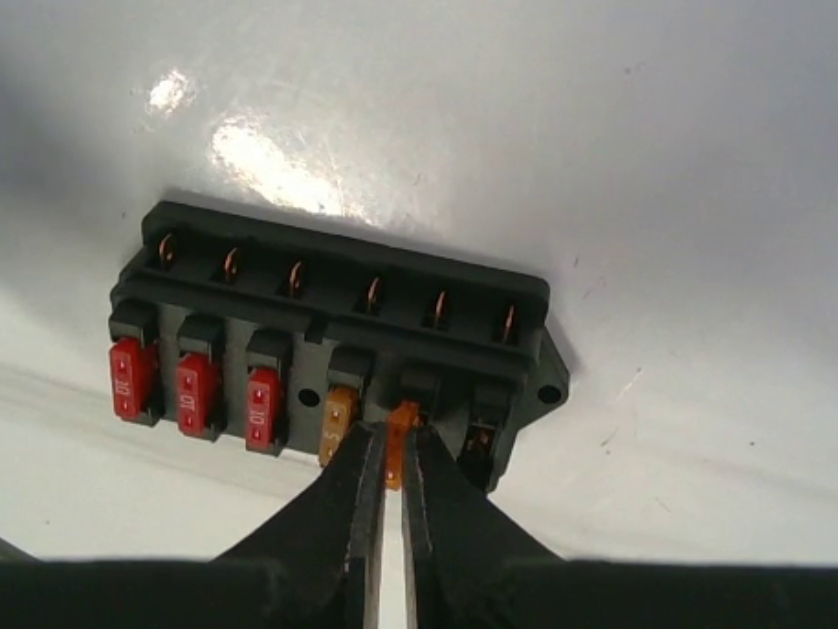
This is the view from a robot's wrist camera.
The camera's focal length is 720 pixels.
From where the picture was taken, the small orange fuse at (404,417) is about 15 centimeters away.
